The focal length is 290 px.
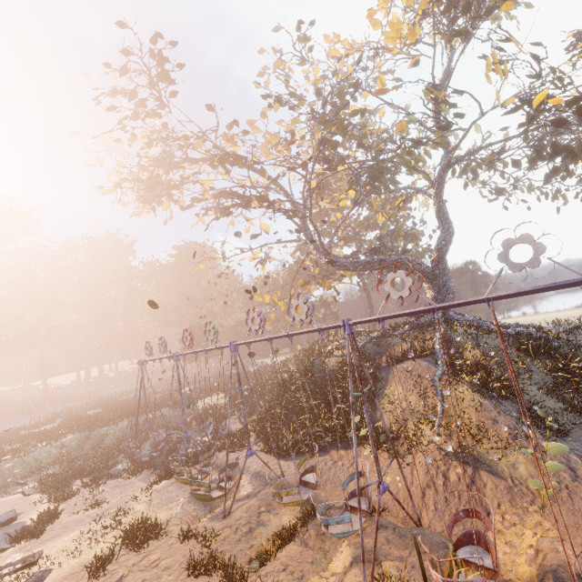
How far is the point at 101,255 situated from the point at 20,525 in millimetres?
69513

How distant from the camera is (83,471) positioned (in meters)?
17.5

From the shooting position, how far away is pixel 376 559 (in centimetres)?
761

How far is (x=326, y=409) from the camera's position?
1580 centimetres

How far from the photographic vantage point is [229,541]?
9570 mm

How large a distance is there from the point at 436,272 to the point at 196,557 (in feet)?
67.0

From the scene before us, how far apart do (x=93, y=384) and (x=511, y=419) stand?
87967mm

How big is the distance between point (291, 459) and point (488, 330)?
45.4 ft

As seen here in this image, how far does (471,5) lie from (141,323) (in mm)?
84517

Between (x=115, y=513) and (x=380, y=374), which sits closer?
(x=115, y=513)

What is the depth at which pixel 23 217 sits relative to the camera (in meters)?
59.6

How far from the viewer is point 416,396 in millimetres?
14438

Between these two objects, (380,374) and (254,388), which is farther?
(254,388)

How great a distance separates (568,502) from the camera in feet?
28.4

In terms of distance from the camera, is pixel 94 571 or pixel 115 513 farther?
pixel 115 513

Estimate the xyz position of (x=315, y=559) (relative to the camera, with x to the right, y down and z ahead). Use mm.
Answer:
(689, 7683, 8320)

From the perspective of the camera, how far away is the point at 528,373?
13.9 meters

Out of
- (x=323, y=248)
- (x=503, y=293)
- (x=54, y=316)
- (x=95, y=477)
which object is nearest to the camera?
(x=503, y=293)

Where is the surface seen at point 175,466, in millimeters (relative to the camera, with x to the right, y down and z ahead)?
(-5647, 8525, 14172)

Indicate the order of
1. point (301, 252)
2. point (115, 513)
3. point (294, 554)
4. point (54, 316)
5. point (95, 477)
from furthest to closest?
point (54, 316), point (301, 252), point (95, 477), point (115, 513), point (294, 554)

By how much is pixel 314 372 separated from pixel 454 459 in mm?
9012

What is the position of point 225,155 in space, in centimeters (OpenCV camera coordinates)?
(-419, -865, 1852)

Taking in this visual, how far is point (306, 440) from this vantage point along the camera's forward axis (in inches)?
596
